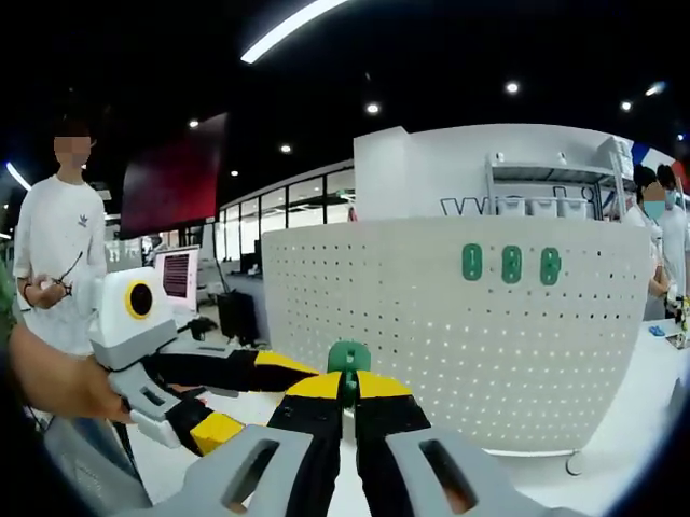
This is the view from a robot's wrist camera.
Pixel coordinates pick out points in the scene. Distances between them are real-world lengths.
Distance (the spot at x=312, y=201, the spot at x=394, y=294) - 417.7 centimetres.
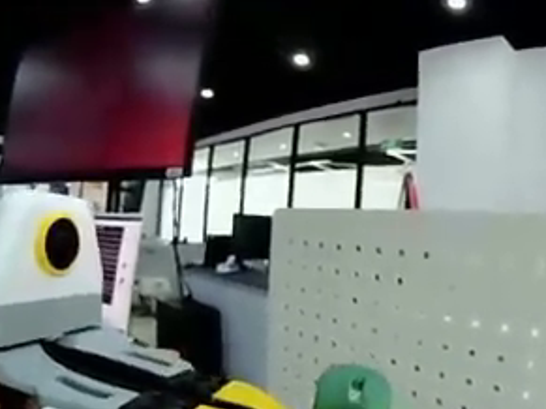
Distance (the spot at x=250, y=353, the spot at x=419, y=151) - 183.7 centimetres.
